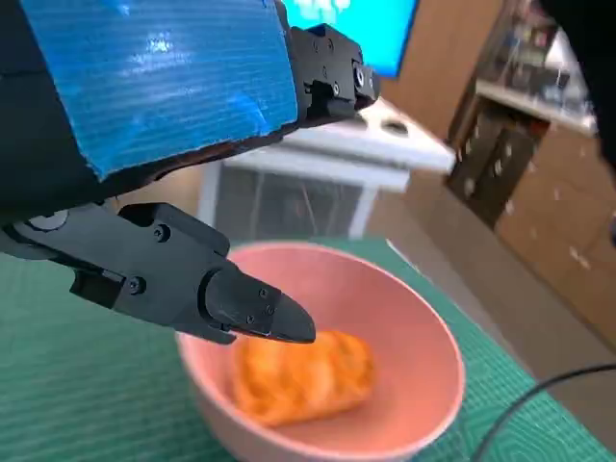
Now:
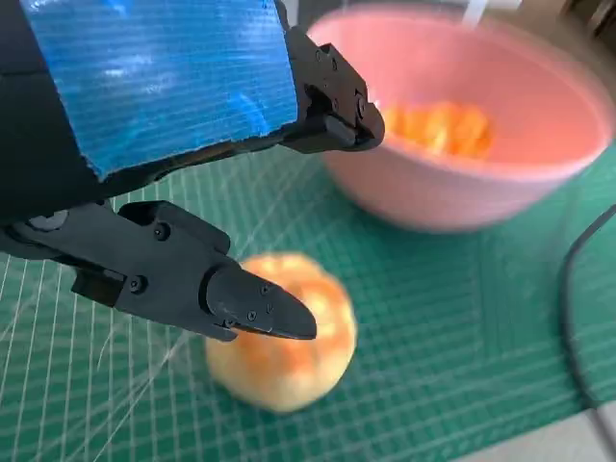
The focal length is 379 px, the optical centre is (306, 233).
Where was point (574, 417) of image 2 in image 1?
out of view
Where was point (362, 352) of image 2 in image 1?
out of view
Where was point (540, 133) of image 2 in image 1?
[413, 357]
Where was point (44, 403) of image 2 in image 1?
out of view
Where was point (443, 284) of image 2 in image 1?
out of view
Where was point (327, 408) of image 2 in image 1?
out of view
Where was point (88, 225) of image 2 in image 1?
on the gripper
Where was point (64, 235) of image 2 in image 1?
on the gripper
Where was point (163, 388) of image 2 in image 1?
out of view
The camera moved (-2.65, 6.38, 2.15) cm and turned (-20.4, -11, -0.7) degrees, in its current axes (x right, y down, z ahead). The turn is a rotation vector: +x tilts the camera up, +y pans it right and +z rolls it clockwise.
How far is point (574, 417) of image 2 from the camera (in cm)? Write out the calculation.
Same point in image 1: out of view, so can't triangulate
Estimated depth: about 21.0 cm
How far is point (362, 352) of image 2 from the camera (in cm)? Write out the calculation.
Same point in image 1: out of view, so can't triangulate
Estimated depth: about 21.8 cm
